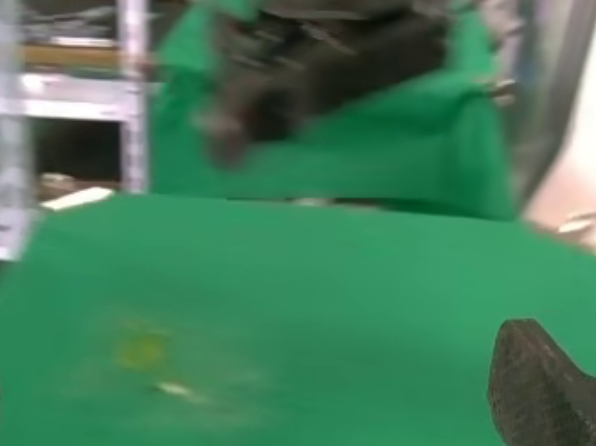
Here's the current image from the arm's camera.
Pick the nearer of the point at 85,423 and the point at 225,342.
point at 85,423
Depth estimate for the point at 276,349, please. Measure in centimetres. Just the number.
67.5
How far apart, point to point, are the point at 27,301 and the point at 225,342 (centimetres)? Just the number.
19.8
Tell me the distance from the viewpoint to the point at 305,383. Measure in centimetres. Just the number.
64.1
